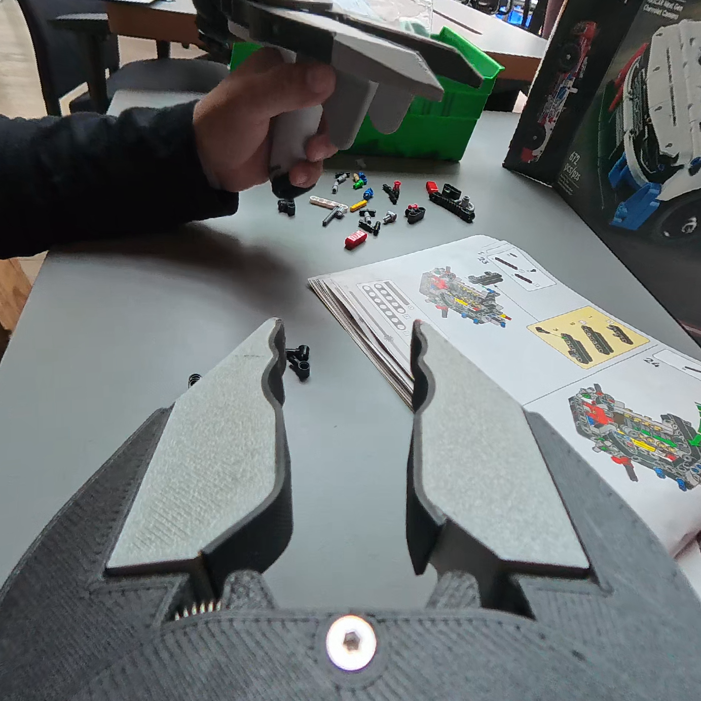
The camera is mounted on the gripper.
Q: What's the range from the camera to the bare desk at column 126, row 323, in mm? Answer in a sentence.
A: The bare desk at column 126, row 323 appears at a camera distance of 266mm.
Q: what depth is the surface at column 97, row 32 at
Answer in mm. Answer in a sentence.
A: The surface at column 97, row 32 is at a depth of 1002mm.
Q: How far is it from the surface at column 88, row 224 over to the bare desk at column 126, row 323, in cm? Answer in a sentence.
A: The estimated distance from the bare desk at column 126, row 323 to the surface at column 88, row 224 is 10.2cm.
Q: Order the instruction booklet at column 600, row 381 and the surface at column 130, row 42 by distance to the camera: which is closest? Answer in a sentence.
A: Checking the instruction booklet at column 600, row 381 against the surface at column 130, row 42, the one with less depth is the instruction booklet at column 600, row 381.
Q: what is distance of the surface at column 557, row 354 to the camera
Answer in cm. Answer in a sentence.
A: The z-distance from the camera to the surface at column 557, row 354 is 28.3cm.
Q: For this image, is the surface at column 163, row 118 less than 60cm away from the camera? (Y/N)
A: Y
